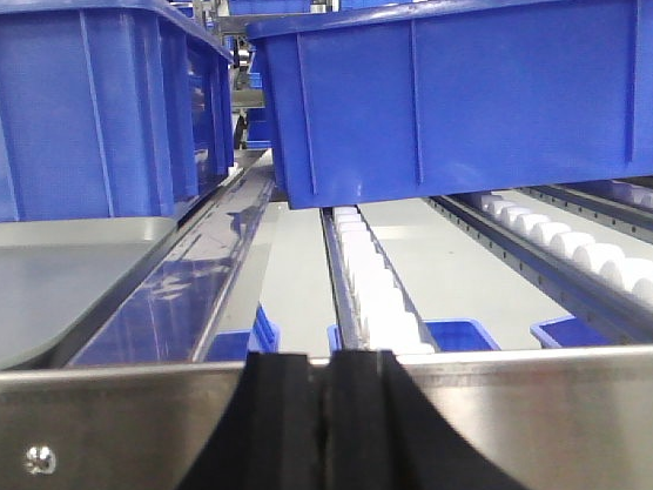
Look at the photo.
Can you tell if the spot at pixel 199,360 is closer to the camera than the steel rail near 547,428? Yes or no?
No
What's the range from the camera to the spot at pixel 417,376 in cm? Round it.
I'd estimate 17 centimetres.
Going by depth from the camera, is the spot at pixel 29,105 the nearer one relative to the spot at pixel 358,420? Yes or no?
No
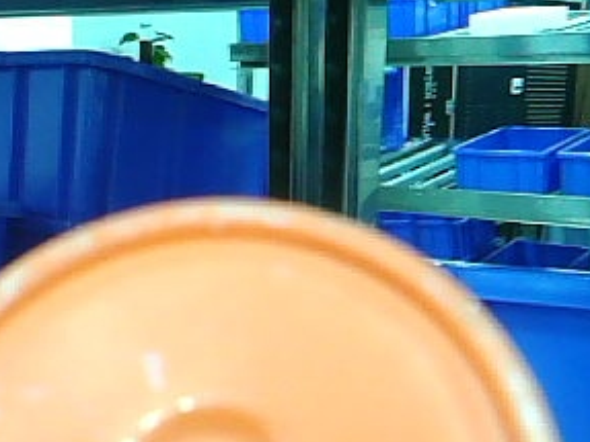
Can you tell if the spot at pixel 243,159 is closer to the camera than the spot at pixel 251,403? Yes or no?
No
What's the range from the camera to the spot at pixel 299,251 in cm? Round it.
I'd estimate 9 centimetres.
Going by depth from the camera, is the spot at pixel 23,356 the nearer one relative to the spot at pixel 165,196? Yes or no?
Yes
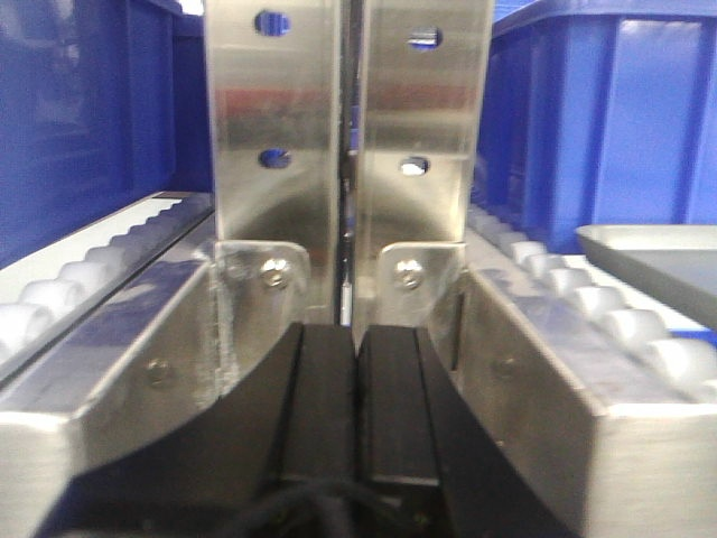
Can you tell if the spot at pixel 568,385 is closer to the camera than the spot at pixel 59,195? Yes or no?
Yes
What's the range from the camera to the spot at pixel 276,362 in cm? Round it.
I'd estimate 10 centimetres.
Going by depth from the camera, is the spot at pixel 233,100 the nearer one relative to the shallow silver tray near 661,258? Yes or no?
Yes
